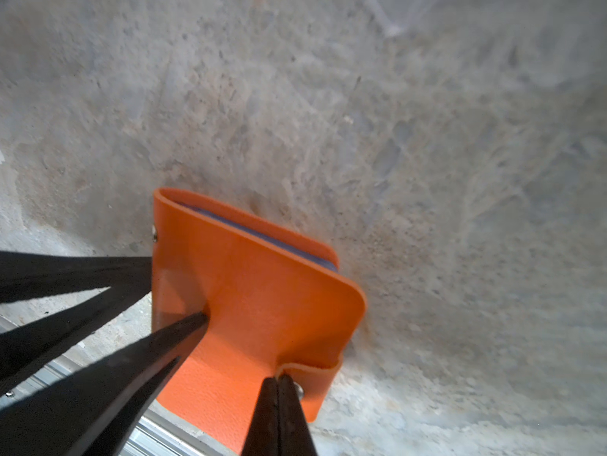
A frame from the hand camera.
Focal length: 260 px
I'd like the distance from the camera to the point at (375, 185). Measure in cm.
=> 7.9
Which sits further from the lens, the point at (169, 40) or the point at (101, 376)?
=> point at (169, 40)
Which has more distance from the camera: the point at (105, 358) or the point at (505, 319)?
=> point at (505, 319)
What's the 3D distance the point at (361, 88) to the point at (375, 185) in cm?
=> 2.5
